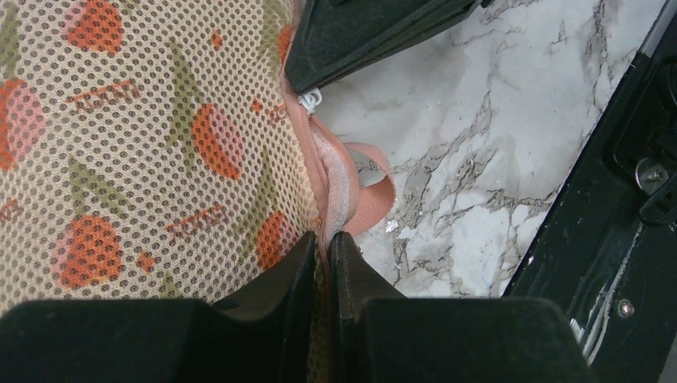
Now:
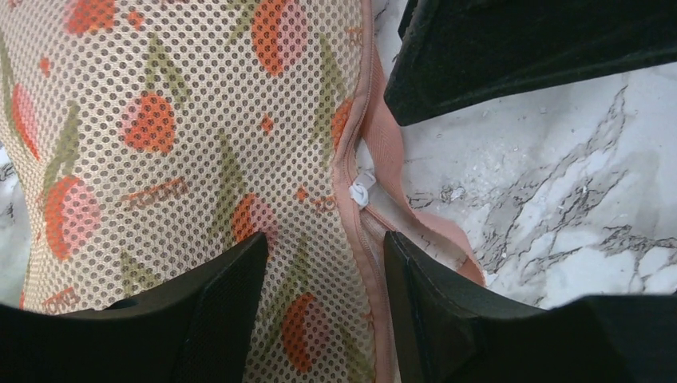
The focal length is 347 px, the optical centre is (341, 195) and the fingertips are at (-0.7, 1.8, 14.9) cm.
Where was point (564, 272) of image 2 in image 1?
[464, 225]
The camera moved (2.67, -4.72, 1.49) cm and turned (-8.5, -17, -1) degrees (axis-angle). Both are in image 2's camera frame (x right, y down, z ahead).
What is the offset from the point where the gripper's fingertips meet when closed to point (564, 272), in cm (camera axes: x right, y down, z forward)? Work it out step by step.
Same point in image 1: (464, 225)
Lens distortion: small
Corrected for the turn = (464, 225) rotated by (8.5, 17, 1) degrees = (597, 177)
Disparity in y = 177 - 272 = -95 px
Pixels from centre = 177 - 195 = -18 px
Depth = (focal length · move down - pixels from centre · move ahead) / disparity = (347 · (-4.72) - (-18) · 1.49) / (-95) = (-1637.84 - (-26.82)) / (-95) = -1611.02 / (-95) = 17.0 cm
Right of the camera = (x - centre x) · depth / focal length = (564 - 341) · 17.0 / 347 = 10.9 cm
Down from the camera = (y - centre y) · depth / focal length = (272 - 195) · 17.0 / 347 = 3.8 cm
From the fingertips = (right, down, depth) - fingertips = (10.9, 3.8, 17.0) - (-0.7, 1.8, 14.9) = (11.6, 2.0, 2.1) cm
Between the fingers? no
